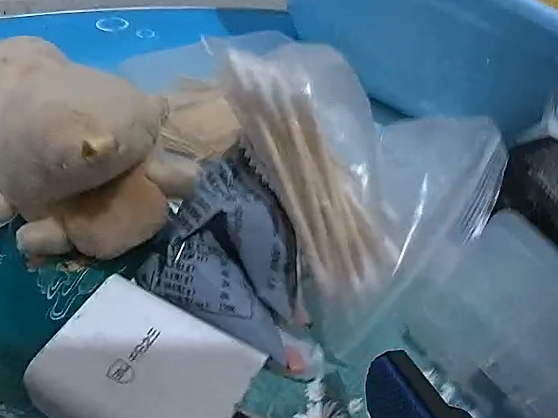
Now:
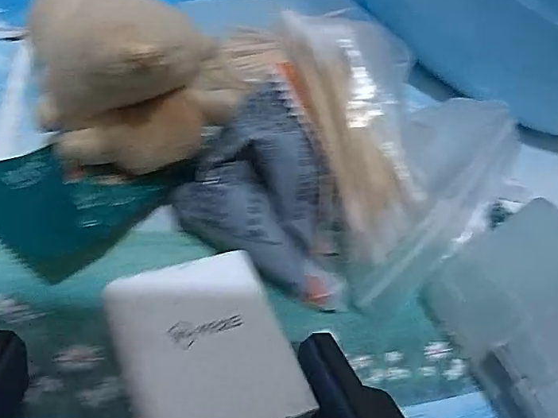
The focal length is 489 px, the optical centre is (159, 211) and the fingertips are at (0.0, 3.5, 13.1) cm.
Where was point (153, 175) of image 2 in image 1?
[119, 259]
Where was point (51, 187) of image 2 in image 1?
[14, 276]
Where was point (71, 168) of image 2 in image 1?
[33, 256]
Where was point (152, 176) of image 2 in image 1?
[118, 261]
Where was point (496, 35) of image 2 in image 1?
[435, 51]
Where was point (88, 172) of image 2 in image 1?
[51, 260]
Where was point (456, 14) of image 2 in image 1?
[394, 36]
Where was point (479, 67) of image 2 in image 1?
[419, 84]
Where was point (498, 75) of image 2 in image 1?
[438, 89]
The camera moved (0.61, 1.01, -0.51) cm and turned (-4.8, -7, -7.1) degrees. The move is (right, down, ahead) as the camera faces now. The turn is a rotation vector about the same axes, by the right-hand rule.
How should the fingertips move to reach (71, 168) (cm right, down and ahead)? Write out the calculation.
Match in image 1: (33, 256)
Lens distortion: small
Corrected for the turn = (33, 256) rotated by (4.8, 7, 7.1) degrees = (93, 203)
Disparity in y = 203 − 168 = 35 px
Pixels from centre = 203 − 211 = -8 px
Depth = (focal length × move down − pixels from centre × move ahead) / disparity = (489 × 1.01 − (-8) × (-0.51)) / 35 = (493.89 − 4.08) / 35 = 489.81 / 35 = 14.0 cm
Right of the camera = (x − centre x) × depth / focal length = (71 − 159) × 14.0 / 489 = -2.5 cm
Down from the camera = (y − centre y) × depth / focal length = (168 − 211) × 14.0 / 489 = -1.2 cm
From the fingertips = (right, down, depth) − fingertips = (-2.5, -1.2, 14.0) − (0.0, 3.5, 13.1) = (-2.5, -4.7, 0.9) cm
Between the fingers? no
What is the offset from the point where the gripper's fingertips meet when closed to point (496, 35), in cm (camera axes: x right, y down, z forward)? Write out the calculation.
Match in image 1: (435, 51)
Lens distortion: too large to triangulate
Depth ≈ 17.0 cm
Right of the camera ≈ 15.1 cm
Down from the camera ≈ -7.9 cm
From the fingertips = (right, down, depth) − fingertips = (15.1, -7.9, 17.0) − (0.0, 3.5, 13.1) = (15.1, -11.4, 3.9) cm
Between the fingers? no
